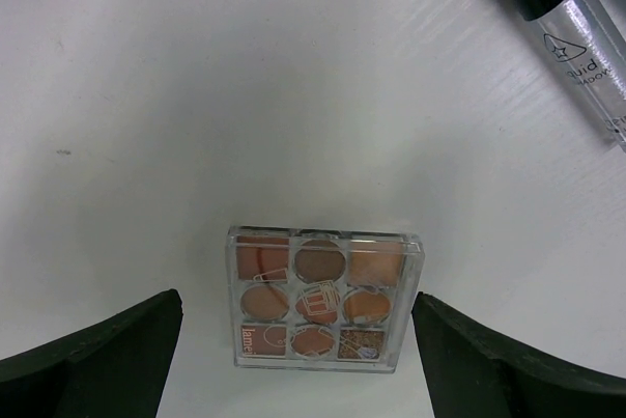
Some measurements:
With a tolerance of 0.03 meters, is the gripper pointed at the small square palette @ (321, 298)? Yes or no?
Yes.
